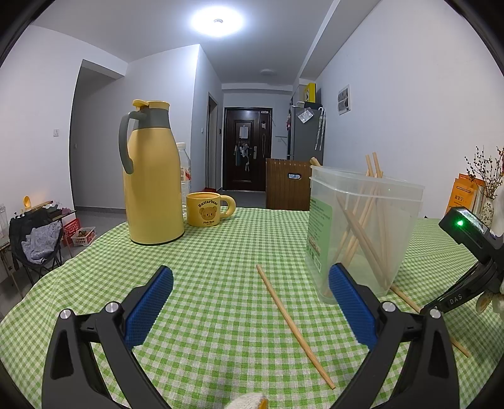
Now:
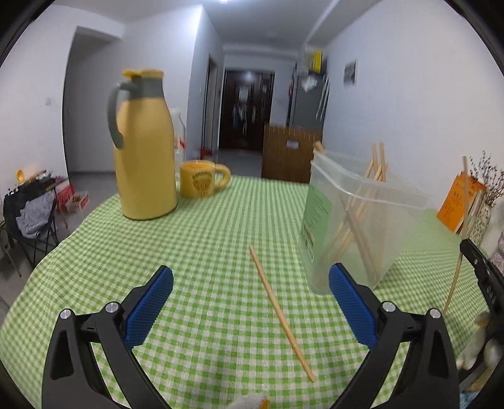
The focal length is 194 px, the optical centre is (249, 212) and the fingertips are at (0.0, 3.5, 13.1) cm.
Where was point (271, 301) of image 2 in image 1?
[281, 312]
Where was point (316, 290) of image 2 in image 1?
[326, 299]
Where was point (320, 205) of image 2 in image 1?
[322, 214]
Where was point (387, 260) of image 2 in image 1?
[395, 264]
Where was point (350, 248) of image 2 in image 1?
[358, 257]
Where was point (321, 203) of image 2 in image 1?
[322, 211]
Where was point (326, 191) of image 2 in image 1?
[326, 198]
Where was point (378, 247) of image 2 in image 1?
[383, 248]
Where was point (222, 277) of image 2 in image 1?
[230, 294]
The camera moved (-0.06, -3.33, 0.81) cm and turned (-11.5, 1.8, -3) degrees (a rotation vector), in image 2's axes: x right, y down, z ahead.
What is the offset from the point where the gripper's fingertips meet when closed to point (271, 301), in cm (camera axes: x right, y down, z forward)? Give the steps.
In image 1: (281, 312)
Lens distortion: too large to triangulate
Estimated depth ~ 23.6 cm
Right of the camera ~ 2.8 cm
Down from the camera ~ 11.7 cm
From the fingertips = (right, down, depth) - fingertips = (2.8, 11.7, 23.6) - (0.0, 3.5, 13.1) = (2.8, 8.2, 10.5) cm
Would the fingertips close on that exact spot? no
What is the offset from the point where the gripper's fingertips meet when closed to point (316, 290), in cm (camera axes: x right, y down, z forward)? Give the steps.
In image 1: (326, 299)
Lens distortion: too large to triangulate
Estimated depth ~ 24.7 cm
Right of the camera ~ 9.4 cm
Down from the camera ~ 11.0 cm
From the fingertips = (right, down, depth) - fingertips = (9.4, 11.0, 24.7) - (0.0, 3.5, 13.1) = (9.4, 7.5, 11.6) cm
Would the fingertips close on that exact spot? no
